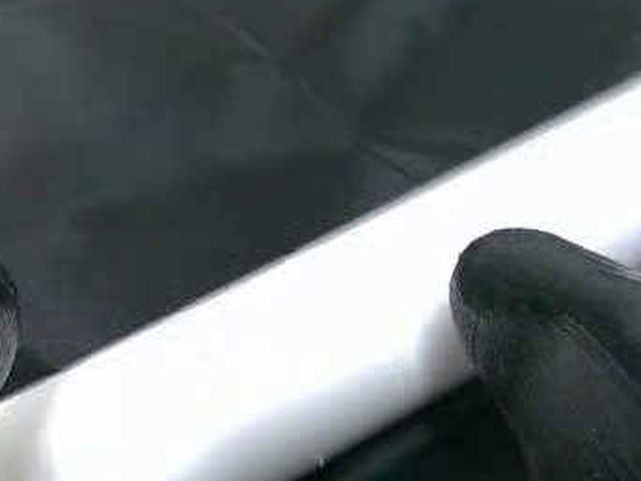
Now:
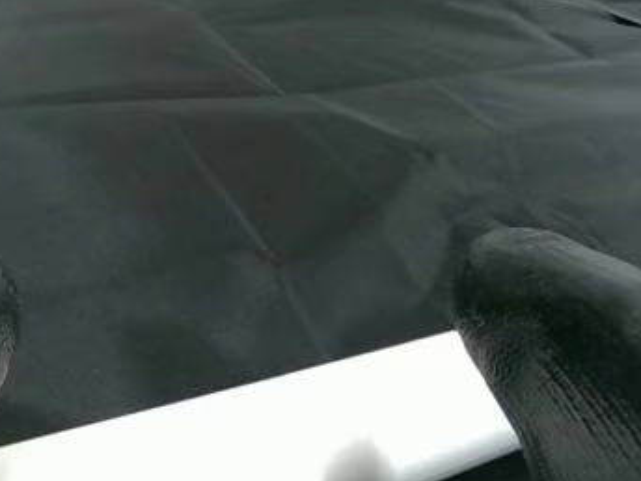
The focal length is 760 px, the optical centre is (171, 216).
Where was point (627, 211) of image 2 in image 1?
out of view
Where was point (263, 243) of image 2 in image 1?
[267, 51]
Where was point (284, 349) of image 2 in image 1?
[298, 144]
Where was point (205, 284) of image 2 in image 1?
[210, 108]
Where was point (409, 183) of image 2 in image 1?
out of view
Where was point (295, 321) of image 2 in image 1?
[307, 115]
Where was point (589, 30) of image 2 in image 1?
out of view
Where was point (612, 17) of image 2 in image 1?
out of view
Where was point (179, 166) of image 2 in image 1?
[174, 7]
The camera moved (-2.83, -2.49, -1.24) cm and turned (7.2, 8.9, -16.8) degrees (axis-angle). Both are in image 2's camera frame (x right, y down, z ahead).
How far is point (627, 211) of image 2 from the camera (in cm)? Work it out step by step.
Same point in image 1: out of view, so can't triangulate
Depth ≈ 27.9 cm
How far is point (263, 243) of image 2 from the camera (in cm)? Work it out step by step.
Same point in image 1: (267, 51)
Lens distortion: small
Corrected for the turn = (267, 51) rotated by (-7.2, -8.9, 16.8) degrees = (178, 166)
Shift in x = 178 - 263 = -85 px
Pixels from centre = 178 - 171 = 7 px
Depth = (focal length * move right - pixels from centre * move ahead) / shift = (760 * (-2.83) - 7 * (-1.24)) / (-85) = (-2150.8 - (-8.68)) / (-85) = -2142.12 / (-85) = 25.2 cm
